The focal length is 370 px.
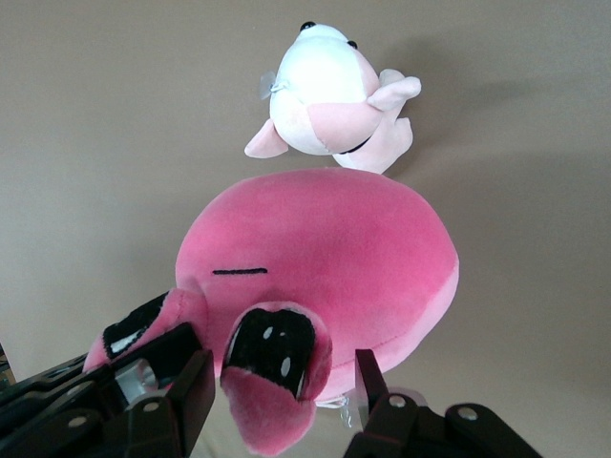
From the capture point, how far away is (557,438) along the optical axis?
0.48m

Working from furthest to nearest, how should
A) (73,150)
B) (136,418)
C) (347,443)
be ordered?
(73,150) > (347,443) > (136,418)

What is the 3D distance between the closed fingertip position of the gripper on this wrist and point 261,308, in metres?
0.03

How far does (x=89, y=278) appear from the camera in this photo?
843 millimetres

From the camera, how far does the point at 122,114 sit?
632 millimetres

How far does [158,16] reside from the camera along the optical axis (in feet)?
1.76

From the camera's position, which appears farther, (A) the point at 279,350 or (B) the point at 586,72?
(B) the point at 586,72

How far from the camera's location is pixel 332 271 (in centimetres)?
18.4

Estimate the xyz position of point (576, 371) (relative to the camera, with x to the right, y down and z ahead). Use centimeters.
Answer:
(32.2, 16.9, 43.9)

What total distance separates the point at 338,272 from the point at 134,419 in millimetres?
108

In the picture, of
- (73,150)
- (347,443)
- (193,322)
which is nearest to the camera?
(193,322)

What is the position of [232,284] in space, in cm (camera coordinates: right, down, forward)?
(-3.8, 2.7, 18.4)

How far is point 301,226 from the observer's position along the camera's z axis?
0.628 feet

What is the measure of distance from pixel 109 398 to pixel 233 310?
0.206 ft

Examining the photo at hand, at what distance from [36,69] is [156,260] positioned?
42.6 cm

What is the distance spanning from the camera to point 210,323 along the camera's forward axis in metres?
0.18

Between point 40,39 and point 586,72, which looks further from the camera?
point 40,39

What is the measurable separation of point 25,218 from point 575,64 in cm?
108.9

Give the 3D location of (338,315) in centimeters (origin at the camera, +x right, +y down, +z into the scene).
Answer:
(1.5, 4.1, 17.9)

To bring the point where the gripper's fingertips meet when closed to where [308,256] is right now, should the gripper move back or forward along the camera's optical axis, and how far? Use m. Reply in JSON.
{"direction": "forward", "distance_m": 0.022}

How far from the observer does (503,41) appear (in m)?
0.37

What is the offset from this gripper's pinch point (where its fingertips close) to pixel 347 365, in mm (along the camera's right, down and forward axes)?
(31, 8, 20)

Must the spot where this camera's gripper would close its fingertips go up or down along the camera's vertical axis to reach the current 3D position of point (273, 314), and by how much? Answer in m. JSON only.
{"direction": "up", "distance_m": 0.023}

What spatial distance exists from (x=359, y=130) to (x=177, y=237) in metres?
0.45

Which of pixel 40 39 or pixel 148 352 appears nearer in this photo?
pixel 148 352

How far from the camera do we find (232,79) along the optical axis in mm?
517

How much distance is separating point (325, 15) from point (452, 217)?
285 millimetres
